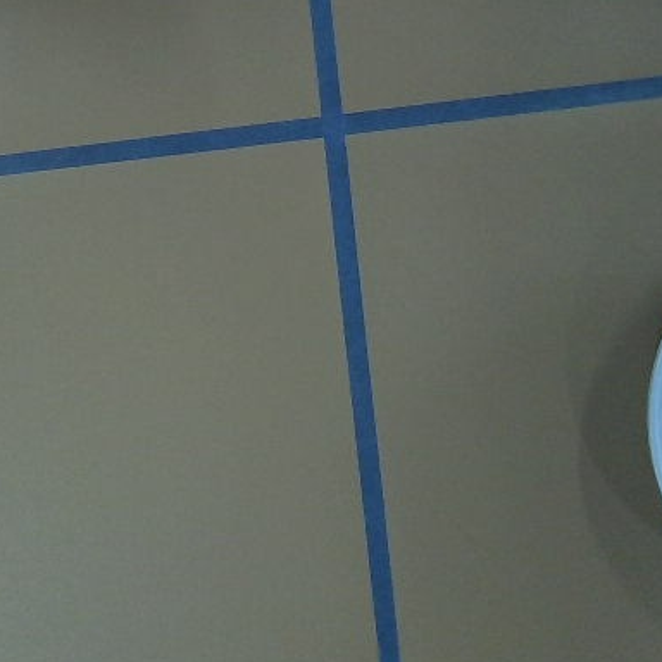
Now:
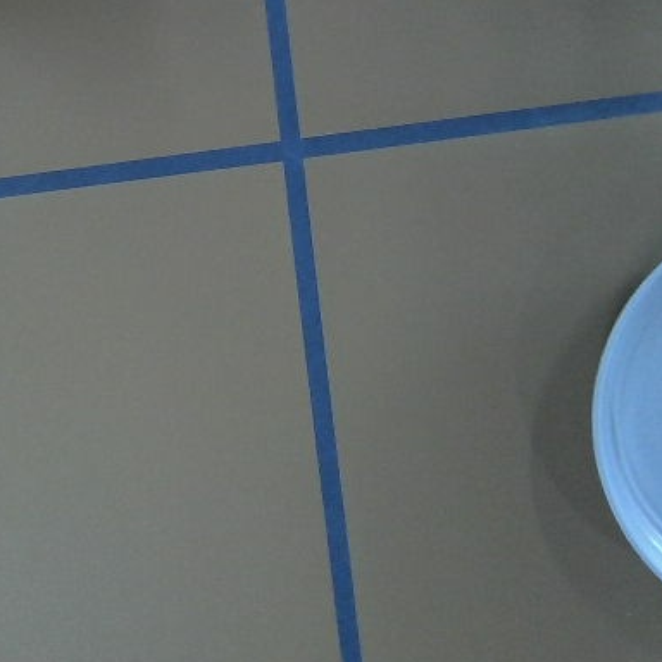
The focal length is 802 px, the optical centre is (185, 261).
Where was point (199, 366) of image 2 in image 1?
[233, 350]
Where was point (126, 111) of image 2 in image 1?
[160, 83]
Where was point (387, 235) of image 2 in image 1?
[432, 216]
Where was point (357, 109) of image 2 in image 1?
[404, 83]
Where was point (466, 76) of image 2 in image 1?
[519, 49]
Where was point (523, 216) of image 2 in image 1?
[577, 197]
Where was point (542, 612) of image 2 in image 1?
[588, 610]
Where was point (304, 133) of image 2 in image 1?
[346, 108]
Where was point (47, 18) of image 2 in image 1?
out of view
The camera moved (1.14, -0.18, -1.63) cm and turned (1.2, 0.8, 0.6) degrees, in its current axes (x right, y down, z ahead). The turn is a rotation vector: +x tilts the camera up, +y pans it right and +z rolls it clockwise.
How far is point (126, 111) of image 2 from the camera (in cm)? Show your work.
In image 1: (160, 83)
Lens distortion: small
Without the rotation = (160, 83) rotated by (-1.2, -0.8, -0.6) degrees = (147, 101)
Shift in x = 147 − 126 = 21 px
Pixels from centre = 147 − 185 = -38 px
Depth = (focal length × move right − pixels from centre × move ahead) / shift = (802 × 1.14 − (-38) × (-1.63)) / 21 = (914.28 − 61.94) / 21 = 852.34 / 21 = 40.6 cm
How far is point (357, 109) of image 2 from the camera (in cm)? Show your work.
In image 1: (404, 83)
Lens distortion: small
Without the rotation = (404, 83) rotated by (-1.2, -0.8, -0.6) degrees = (389, 99)
Shift in x = 389 − 357 = 32 px
Pixels from centre = 389 − 185 = 204 px
Depth = (focal length × move right − pixels from centre × move ahead) / shift = (802 × 1.14 − 204 × (-1.63)) / 32 = (914.28 − (-332.52)) / 32 = 1246.8 / 32 = 39.0 cm
